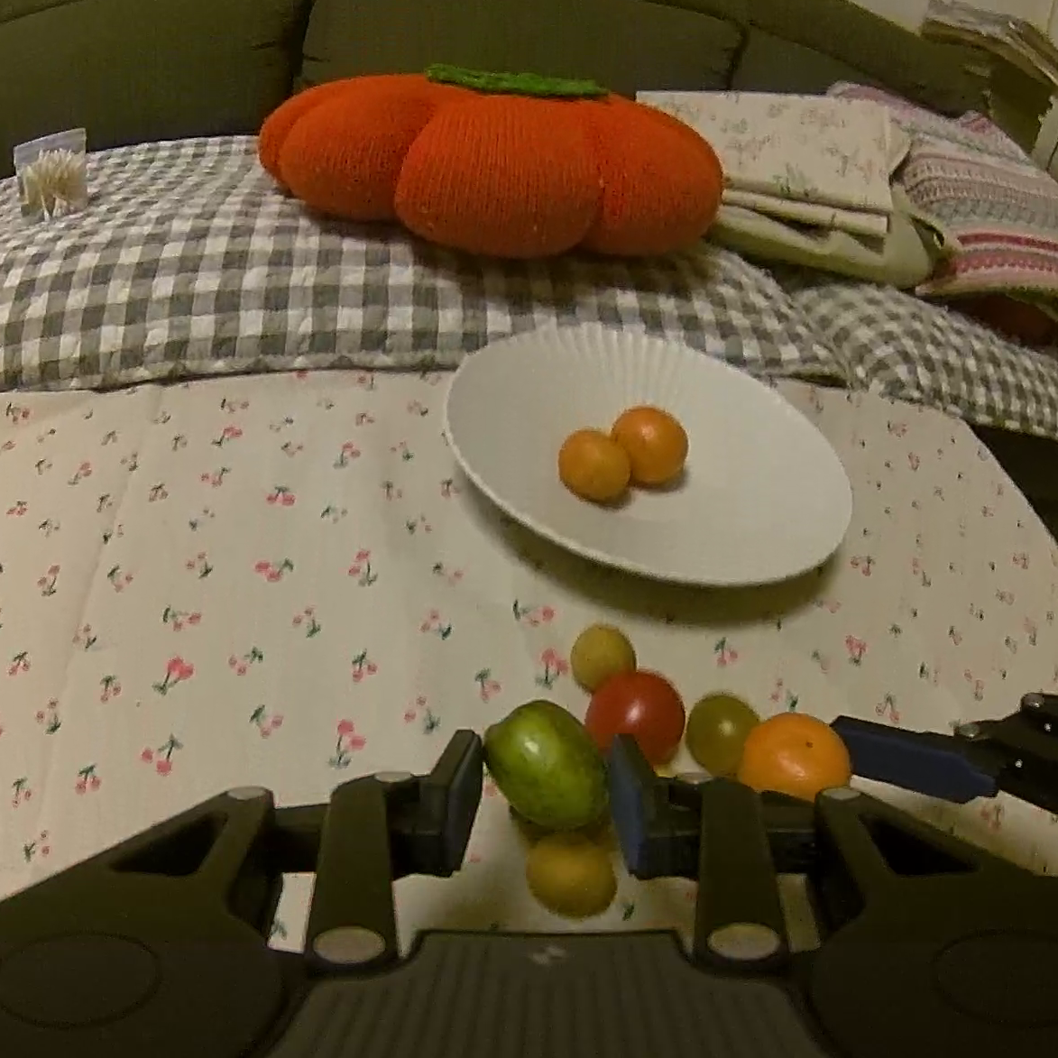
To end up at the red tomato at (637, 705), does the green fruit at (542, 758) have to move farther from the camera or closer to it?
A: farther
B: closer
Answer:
A: farther
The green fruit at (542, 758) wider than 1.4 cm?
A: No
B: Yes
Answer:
B: Yes
